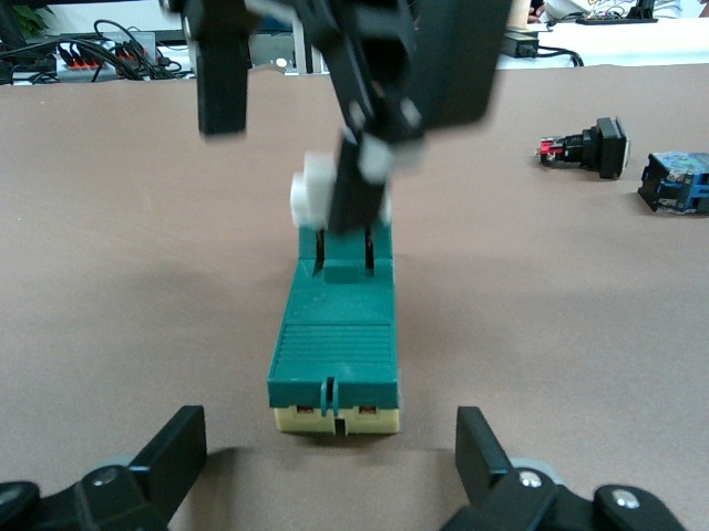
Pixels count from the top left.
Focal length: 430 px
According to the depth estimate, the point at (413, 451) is 0.15 meters from the camera.
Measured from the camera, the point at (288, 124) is 0.47 meters away.
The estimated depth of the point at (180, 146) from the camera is 0.42 meters.
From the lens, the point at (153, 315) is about 0.21 meters away.
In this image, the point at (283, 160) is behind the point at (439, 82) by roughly 0.26 meters.
